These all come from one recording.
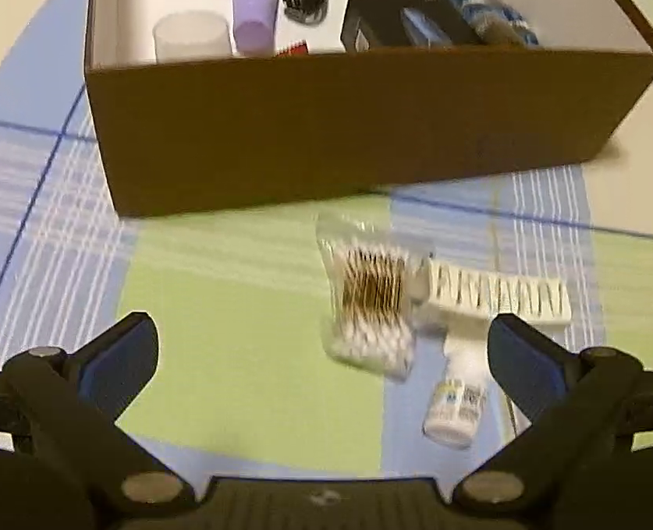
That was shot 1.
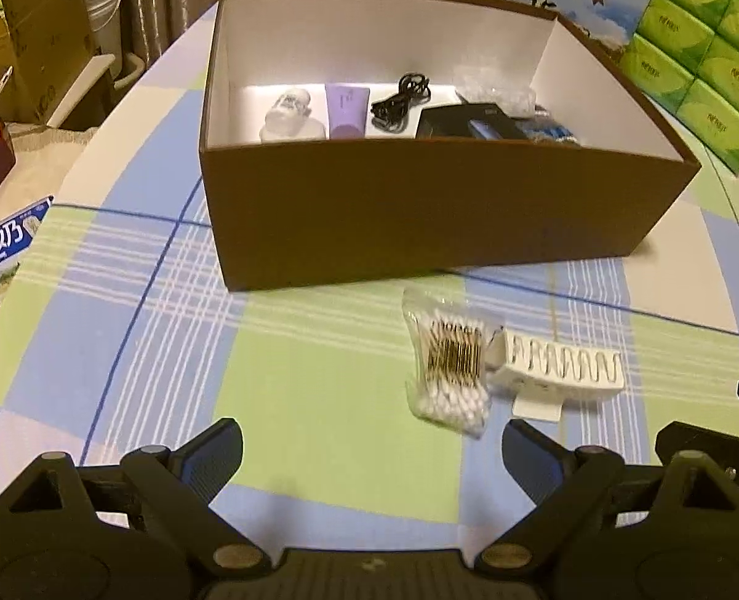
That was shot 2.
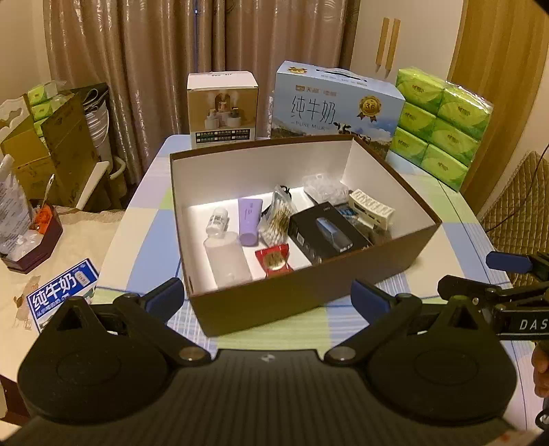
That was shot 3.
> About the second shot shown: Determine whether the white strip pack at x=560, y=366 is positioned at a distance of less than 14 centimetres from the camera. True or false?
False.
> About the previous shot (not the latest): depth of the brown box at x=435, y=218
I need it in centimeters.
27.3 centimetres.
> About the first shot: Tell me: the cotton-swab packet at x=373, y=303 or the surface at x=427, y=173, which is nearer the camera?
The cotton-swab packet at x=373, y=303.
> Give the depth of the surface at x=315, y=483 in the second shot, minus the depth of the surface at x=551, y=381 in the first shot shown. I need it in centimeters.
13.1 centimetres.
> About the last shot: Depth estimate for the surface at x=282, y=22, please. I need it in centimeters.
100.3 centimetres.
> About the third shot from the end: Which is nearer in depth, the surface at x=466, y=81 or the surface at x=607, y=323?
The surface at x=466, y=81.
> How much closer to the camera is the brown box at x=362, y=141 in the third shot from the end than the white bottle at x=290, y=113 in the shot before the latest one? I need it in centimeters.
5.3 centimetres.
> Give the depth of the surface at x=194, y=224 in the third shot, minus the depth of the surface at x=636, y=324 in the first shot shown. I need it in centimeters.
7.6 centimetres.
